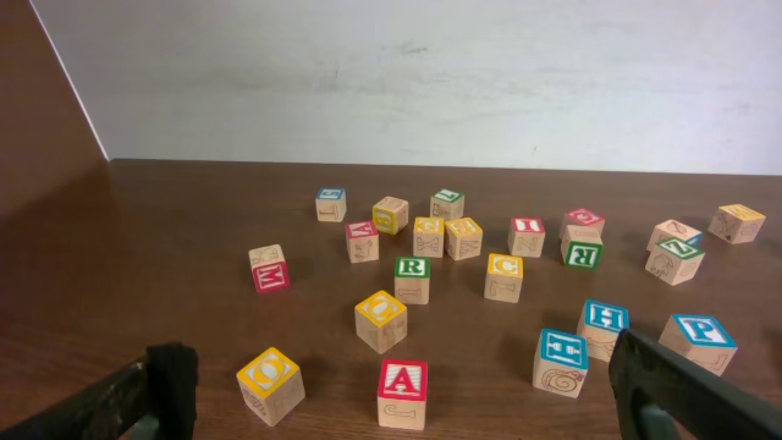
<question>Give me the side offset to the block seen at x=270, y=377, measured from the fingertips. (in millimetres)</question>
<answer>77mm to the left</answer>
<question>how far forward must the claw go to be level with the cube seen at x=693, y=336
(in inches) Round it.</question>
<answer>Roughly 6in</answer>
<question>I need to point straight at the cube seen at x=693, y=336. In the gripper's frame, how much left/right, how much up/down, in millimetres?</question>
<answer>215mm to the right, 124mm down</answer>
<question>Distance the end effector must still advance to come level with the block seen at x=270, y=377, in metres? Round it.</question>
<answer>Roughly 0.11m</answer>
